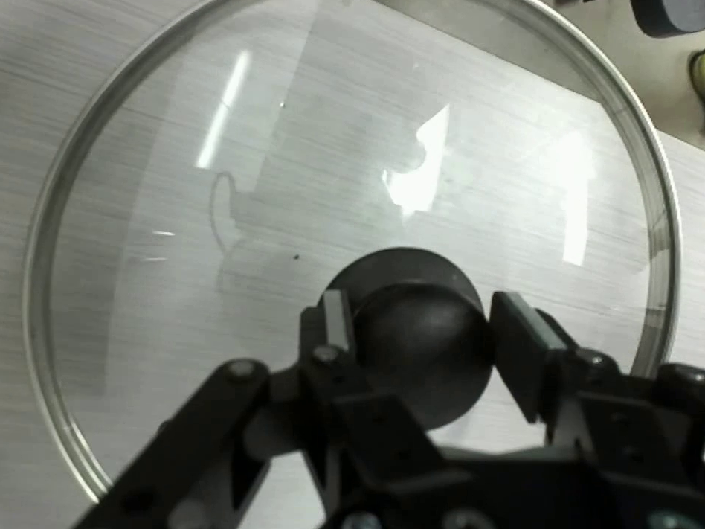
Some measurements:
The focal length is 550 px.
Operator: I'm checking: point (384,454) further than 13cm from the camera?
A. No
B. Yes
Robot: A.
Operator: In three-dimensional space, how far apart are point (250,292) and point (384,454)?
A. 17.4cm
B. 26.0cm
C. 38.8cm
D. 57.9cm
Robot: A.
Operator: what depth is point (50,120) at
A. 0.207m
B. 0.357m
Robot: A.
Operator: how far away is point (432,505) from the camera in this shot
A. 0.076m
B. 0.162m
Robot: A.
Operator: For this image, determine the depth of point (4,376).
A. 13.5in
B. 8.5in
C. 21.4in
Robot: B.
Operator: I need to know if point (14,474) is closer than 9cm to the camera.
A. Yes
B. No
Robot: B.
